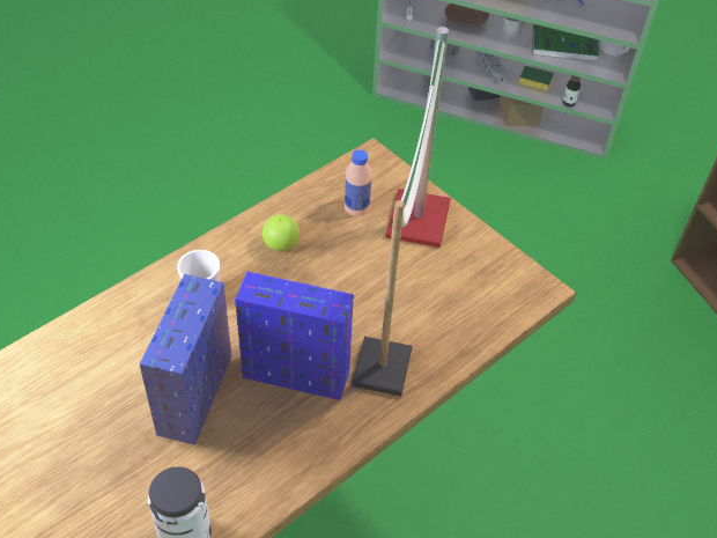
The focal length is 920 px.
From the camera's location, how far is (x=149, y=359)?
4.371 feet

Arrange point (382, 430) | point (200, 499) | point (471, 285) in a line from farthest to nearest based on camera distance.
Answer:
point (471, 285) → point (382, 430) → point (200, 499)

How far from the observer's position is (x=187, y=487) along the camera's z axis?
1.265 m

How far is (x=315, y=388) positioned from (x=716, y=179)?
1.589m

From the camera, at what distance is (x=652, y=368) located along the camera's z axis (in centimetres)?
258.8

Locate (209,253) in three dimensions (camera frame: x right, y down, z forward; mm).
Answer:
(-260, -26, 1611)

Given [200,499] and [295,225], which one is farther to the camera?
[295,225]

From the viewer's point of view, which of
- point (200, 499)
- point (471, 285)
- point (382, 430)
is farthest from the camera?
point (471, 285)

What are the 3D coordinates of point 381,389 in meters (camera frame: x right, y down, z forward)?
(0.038, 0.201, 1.539)

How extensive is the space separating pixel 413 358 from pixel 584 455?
99.5cm

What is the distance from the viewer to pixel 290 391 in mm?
1542

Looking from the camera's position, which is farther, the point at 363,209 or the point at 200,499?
the point at 363,209

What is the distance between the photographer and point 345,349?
1.451m

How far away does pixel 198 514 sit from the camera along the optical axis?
1.271 m

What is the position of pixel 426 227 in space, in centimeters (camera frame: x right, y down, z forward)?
(13.1, -8.1, 178.3)

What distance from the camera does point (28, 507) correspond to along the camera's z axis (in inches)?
54.65

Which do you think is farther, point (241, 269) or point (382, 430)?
point (241, 269)

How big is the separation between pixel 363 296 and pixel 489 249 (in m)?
0.273

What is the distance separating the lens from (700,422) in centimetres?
247.6

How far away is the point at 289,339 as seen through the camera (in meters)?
1.439

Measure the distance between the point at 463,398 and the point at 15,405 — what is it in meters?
1.309

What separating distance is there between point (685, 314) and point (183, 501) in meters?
1.908

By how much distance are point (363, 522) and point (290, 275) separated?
32.45 inches
